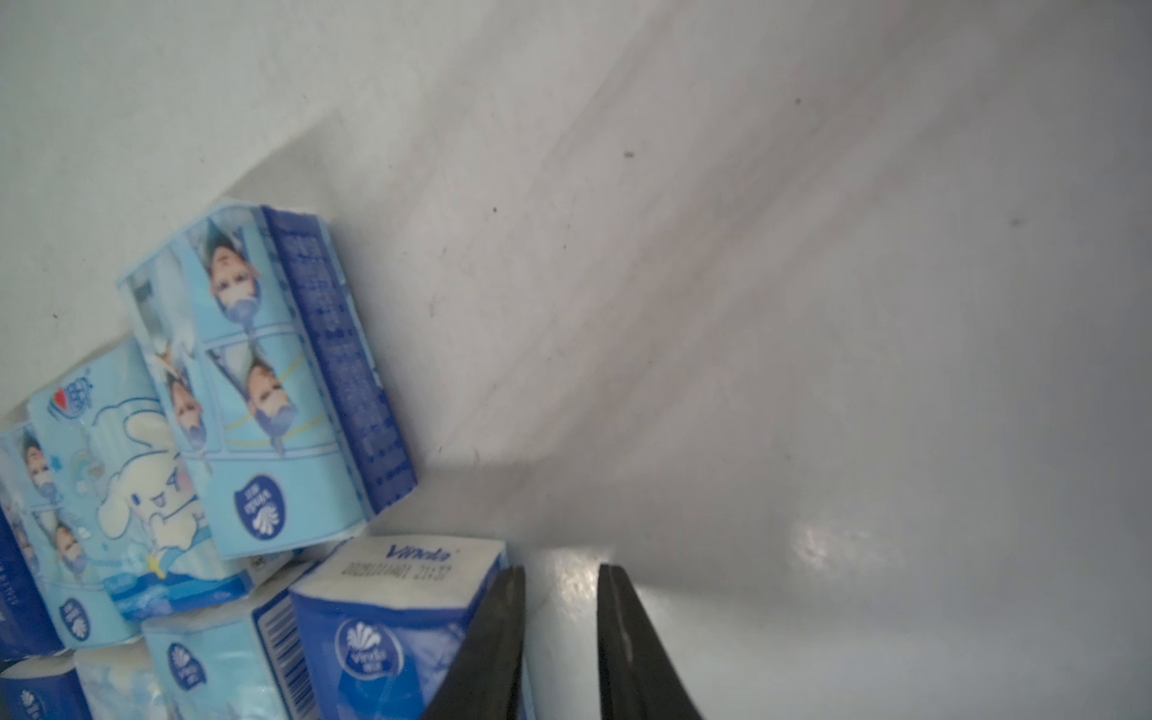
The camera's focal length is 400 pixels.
Which direction should the light-blue packet at <242, 311> be pushed, away from the camera or toward the camera, so it ends up the same distance from the lens as the blue packet at <90, 623>? away from the camera
If the image is covered over from the top downward, is the blue packet at <90, 623> hidden before the light-blue packet at <242, 311>? no
Sorting detections by x ascending, would the light-blue packet at <242, 311> come before or after an object sitting exactly at the image centre? before
